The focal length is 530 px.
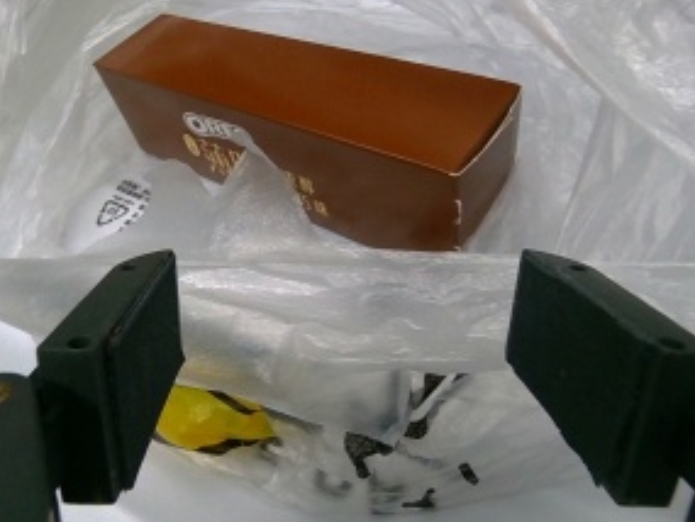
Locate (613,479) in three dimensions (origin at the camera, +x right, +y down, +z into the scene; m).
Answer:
(0.037, 0.030, 0.077)

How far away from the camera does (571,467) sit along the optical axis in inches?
6.02

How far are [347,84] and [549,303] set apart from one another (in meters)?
0.13

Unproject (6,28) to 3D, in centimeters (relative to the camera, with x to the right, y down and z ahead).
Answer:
(-14.7, -10.1, 21.5)

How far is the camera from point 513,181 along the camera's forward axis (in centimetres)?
19.9

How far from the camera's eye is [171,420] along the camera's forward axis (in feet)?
0.51

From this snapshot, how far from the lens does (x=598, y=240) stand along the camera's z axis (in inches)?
6.35

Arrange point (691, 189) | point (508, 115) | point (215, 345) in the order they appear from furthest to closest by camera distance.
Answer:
point (508, 115) → point (691, 189) → point (215, 345)

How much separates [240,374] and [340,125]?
0.320 ft

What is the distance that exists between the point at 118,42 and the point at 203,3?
0.05m

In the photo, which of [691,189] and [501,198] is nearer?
[691,189]

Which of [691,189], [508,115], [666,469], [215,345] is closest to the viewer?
[666,469]

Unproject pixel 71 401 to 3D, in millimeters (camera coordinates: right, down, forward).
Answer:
(-36, 18, 65)

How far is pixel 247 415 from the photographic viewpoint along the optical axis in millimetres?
155

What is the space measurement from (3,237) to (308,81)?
145 mm

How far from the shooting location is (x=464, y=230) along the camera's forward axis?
0.18 m

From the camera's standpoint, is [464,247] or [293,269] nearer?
[293,269]

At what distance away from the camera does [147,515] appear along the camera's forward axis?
164 mm

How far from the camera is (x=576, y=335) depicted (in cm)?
8.4

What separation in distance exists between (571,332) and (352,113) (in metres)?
0.12

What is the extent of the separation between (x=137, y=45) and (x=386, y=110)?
0.14 m

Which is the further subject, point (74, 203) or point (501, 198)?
point (74, 203)

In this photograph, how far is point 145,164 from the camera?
0.892 ft
